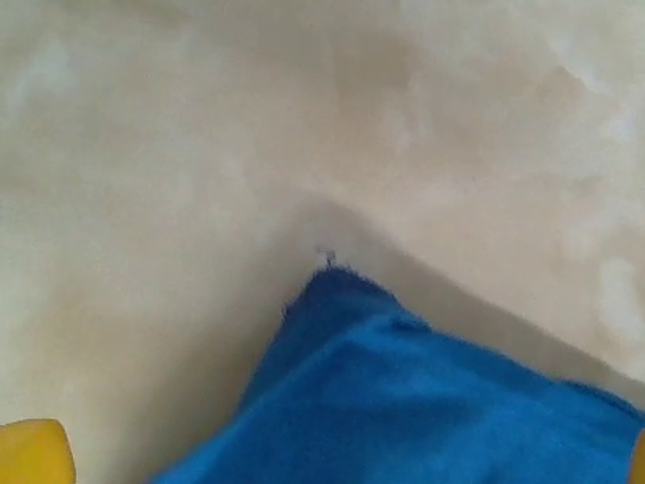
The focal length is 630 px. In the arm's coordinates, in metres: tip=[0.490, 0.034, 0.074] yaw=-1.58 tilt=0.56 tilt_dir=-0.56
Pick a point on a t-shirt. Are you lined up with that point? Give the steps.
T-shirt: at (388, 478)
Spot straight below the gripper: (289, 392)
Error right in the picture ≈ 0.027 m
Error up in the picture ≈ -0.026 m
Picture right, in the arm's axes = (cos(yaw), sin(yaw)) = (cos(-1.58), sin(-1.58)) = (-0.009, -1.000)
Picture up, in the arm's axes = (-sin(yaw), cos(yaw)) = (1.000, -0.009)
Move = error right · picture right + error up · picture up = 0.027 · (-0.009, -1.000) + (-0.026) · (1.000, -0.009) = (-0.026, -0.027) m
Target = tip + move = (0.490, 0.034) + (-0.026, -0.027) = (0.464, 0.007) m
Length of the move = √((-0.026)² + (-0.027)²) = 0.037 m
Lined up (within 0.02 m)? 0.037 ≥ 0.02, so no
